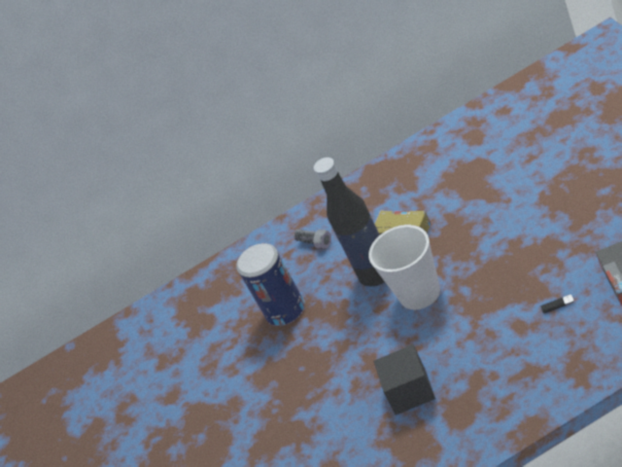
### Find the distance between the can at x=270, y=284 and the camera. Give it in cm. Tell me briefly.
The distance from the camera to the can at x=270, y=284 is 209 centimeters.

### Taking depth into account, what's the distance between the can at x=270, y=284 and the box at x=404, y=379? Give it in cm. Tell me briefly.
The estimated distance from the box at x=404, y=379 to the can at x=270, y=284 is 29 centimeters.

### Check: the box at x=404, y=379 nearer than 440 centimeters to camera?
yes

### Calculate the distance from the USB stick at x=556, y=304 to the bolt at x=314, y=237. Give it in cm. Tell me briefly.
The distance from the USB stick at x=556, y=304 to the bolt at x=314, y=237 is 43 centimeters.

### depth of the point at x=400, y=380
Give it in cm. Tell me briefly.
The distance from the camera to the point at x=400, y=380 is 191 centimeters.

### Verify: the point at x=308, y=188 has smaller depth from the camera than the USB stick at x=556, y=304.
no

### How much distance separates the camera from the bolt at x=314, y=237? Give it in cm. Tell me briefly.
In this image, the depth of the bolt at x=314, y=237 is roughly 222 centimeters.

